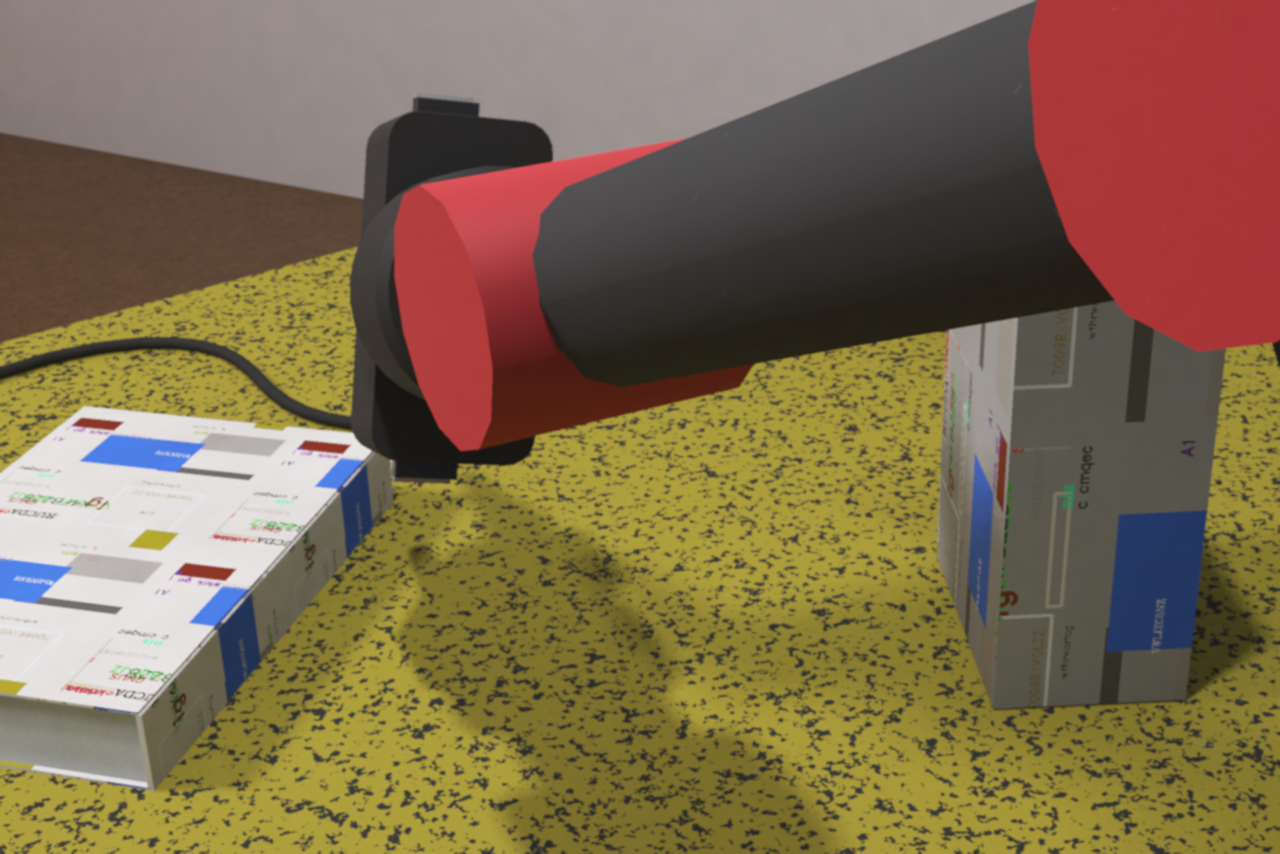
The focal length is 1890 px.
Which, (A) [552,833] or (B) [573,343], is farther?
(A) [552,833]

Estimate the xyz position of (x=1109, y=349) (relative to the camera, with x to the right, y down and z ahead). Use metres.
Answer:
(0.132, -0.022, 0.531)

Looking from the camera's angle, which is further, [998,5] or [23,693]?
[998,5]

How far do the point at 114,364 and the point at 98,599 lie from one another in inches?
10.33

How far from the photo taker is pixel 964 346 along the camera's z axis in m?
0.60

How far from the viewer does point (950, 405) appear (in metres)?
0.63

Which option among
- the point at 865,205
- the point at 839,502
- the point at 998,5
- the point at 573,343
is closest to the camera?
the point at 865,205

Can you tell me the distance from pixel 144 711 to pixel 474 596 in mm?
139

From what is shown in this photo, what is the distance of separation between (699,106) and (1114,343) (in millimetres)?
2880

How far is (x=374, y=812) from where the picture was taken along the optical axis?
0.55 metres

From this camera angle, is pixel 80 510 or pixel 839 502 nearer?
pixel 80 510

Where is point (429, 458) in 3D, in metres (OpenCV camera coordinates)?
(-0.061, 0.009, 0.550)

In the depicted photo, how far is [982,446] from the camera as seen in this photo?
1.906 ft

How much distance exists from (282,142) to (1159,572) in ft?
11.57

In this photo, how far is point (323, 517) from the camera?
2.154 ft

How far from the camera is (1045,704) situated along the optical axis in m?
0.58

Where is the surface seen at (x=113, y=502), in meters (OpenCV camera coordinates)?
(-0.185, 0.027, 0.664)

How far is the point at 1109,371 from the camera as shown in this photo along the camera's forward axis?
534 millimetres

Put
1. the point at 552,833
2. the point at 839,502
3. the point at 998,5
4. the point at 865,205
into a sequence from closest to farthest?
the point at 865,205, the point at 552,833, the point at 839,502, the point at 998,5

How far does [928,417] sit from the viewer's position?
77.2 centimetres

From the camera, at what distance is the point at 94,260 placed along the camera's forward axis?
11.733 ft

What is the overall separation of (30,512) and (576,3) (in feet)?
9.39

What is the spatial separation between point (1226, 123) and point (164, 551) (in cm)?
47.7
